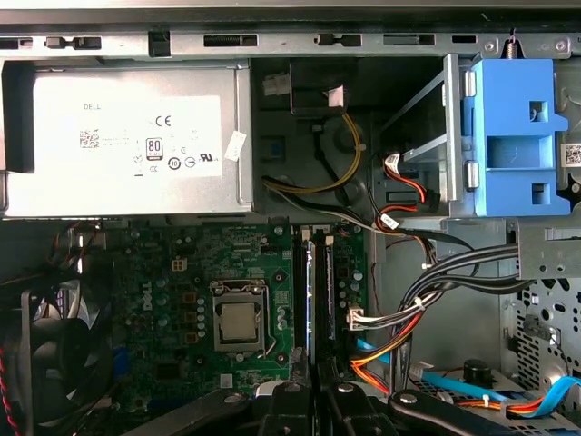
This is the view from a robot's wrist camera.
[request] Estimate the actual length of the CPU socket at (239, 302).
[reply] I'd put the CPU socket at (239, 302) at 2.6 inches.
